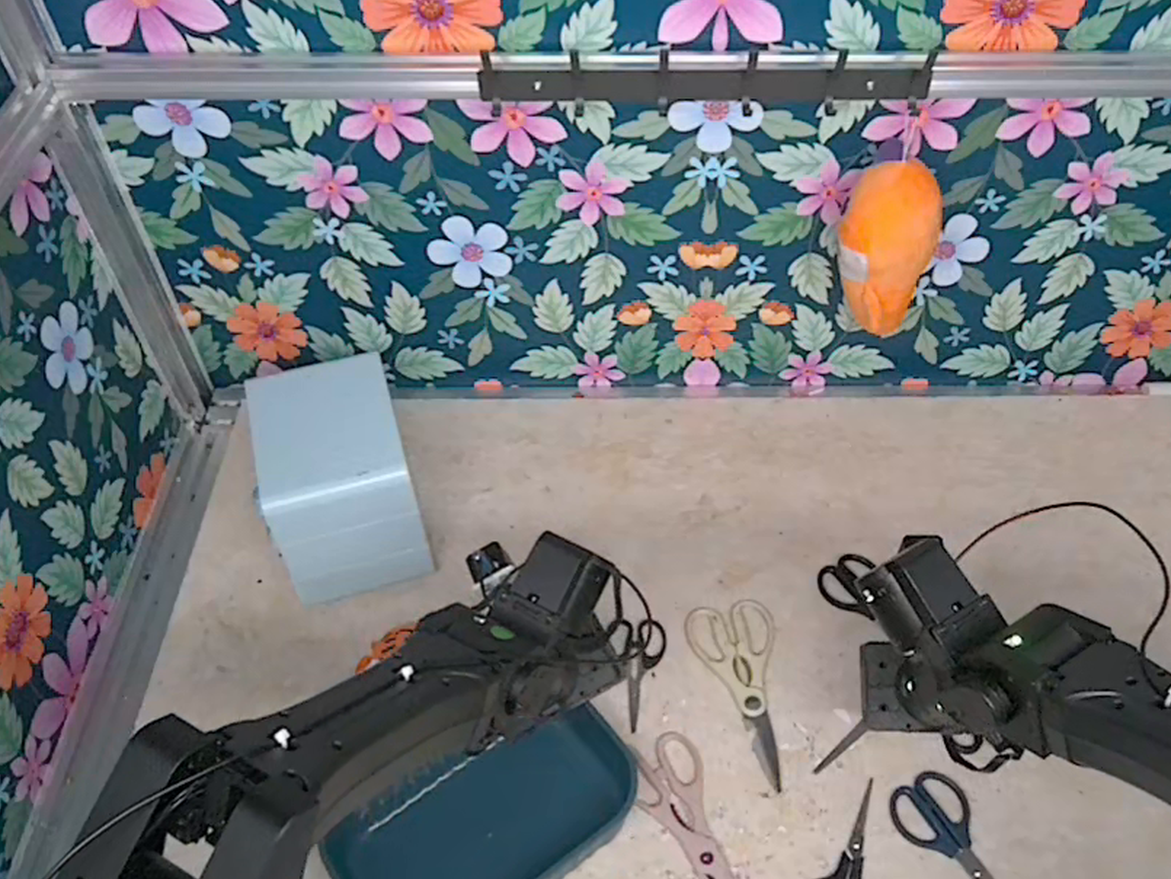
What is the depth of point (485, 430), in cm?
121.2
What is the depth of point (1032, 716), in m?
0.61
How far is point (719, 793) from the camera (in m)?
0.93
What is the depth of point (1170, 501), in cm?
113.8
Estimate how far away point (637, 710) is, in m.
0.98
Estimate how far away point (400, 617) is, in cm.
104.4
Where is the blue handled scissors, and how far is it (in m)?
(931, 809), 0.908 m
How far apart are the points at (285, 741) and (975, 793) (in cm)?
63.4
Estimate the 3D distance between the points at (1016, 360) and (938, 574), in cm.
63.2
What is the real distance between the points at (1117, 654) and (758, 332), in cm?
67.1
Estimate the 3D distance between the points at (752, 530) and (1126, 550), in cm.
38.3
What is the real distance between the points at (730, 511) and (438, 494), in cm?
31.2
